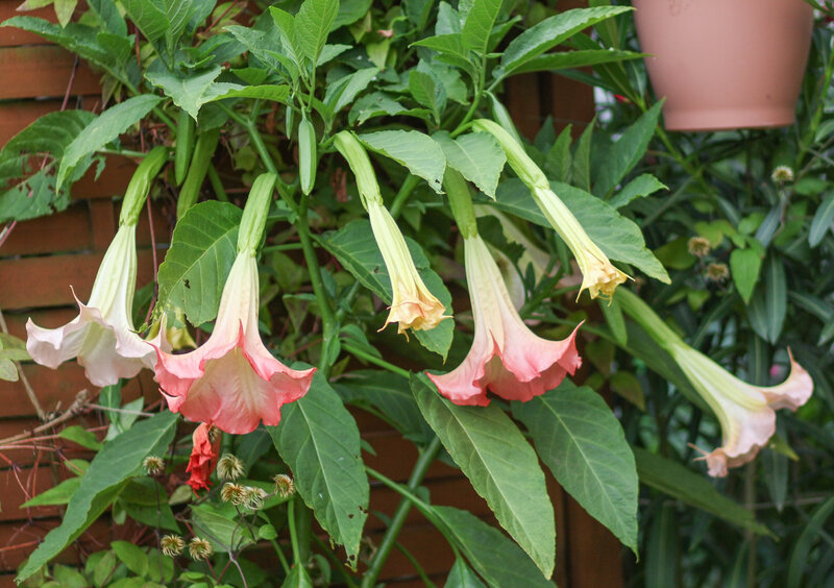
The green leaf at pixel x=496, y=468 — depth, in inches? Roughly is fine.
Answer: It's 47 inches away.
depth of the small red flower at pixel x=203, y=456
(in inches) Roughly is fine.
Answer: The depth is 46 inches.
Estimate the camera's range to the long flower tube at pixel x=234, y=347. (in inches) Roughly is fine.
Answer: The camera is 42 inches from the long flower tube at pixel x=234, y=347.
